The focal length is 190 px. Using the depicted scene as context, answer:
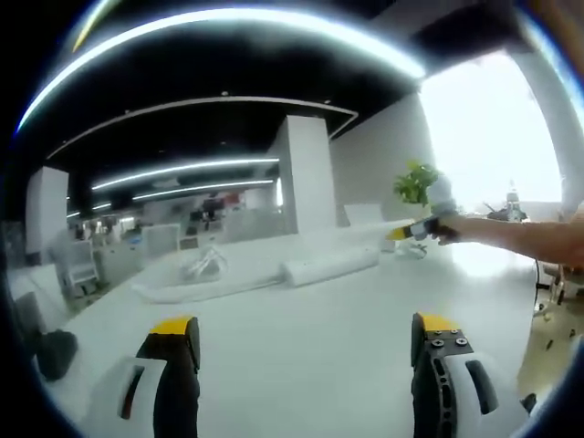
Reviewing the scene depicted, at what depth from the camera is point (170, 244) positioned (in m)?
1.641

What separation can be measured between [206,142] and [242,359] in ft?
13.955

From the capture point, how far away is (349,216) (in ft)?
5.358

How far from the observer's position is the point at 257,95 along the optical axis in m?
2.256

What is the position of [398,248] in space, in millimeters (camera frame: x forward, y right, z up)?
(460, 259, -52)

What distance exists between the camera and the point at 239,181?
4.380 m

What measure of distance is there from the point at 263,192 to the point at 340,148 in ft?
7.029

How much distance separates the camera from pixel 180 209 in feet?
12.822

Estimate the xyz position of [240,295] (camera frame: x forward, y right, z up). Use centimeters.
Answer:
(30.3, -10.0, -11.2)

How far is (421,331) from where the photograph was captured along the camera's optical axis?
0.073 meters

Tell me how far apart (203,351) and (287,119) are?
3.510m

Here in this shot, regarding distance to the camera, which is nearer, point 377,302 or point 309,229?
point 377,302

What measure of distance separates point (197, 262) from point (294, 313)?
308mm

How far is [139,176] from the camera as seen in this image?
3.349 metres

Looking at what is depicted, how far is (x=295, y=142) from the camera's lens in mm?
3093

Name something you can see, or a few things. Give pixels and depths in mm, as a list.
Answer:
- power strip (330, 265): 349 mm
- plant (415, 185): 817 mm

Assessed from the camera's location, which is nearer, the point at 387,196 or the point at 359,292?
the point at 359,292

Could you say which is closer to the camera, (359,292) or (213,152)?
(359,292)
